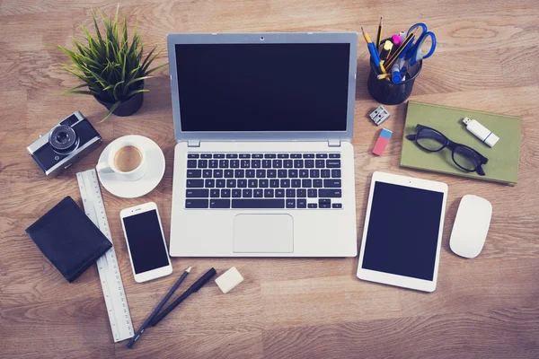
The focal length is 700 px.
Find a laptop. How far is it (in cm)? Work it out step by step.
Position in the image: (262, 144)
Edge pixels: (262, 33), (264, 256)
Size in pixels = sqrt((264 - 262)^2 + (256 - 33)^2) = 223 px
Actual size ≈ 39.6 cm
Distance from the camera = focal length * actual size / size in pixels = 700 * 39.6 / 223 = 124.3 cm
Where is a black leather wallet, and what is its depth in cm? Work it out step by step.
Position in the image: (68, 239)
Edge pixels: (45, 214), (92, 263)
Size in pixels = sqrt((92 - 45)^2 + (263 - 214)^2) = 68 px
Actual size ≈ 12.0 cm
Distance from the camera = focal length * actual size / size in pixels = 700 * 12.0 / 68 = 123.5 cm
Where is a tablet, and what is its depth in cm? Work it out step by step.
Position in the image: (402, 232)
Edge pixels: (397, 285), (409, 177)
Size in pixels = sqrt((409 - 397)^2 + (285 - 177)^2) = 109 px
Actual size ≈ 19.4 cm
Distance from the camera = focal length * actual size / size in pixels = 700 * 19.4 / 109 = 124.6 cm
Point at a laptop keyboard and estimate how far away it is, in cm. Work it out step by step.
Position in the image: (264, 181)
Edge pixels: (187, 179), (340, 181)
Size in pixels = sqrt((340 - 187)^2 + (181 - 179)^2) = 153 px
Actual size ≈ 27.5 cm
Distance from the camera = focal length * actual size / size in pixels = 700 * 27.5 / 153 = 125.8 cm
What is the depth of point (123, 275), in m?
1.231
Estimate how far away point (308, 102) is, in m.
1.235
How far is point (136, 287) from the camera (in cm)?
122.5
